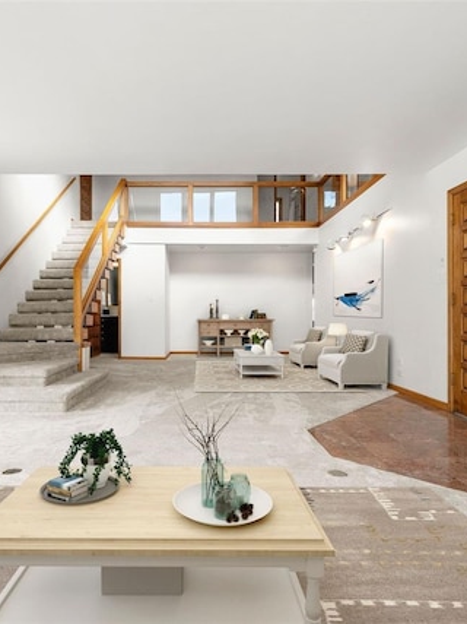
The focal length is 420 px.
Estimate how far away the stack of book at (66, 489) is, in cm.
157.3
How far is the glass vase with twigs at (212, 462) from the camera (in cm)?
154.1
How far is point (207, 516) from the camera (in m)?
1.505
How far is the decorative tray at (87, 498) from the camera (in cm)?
160.4
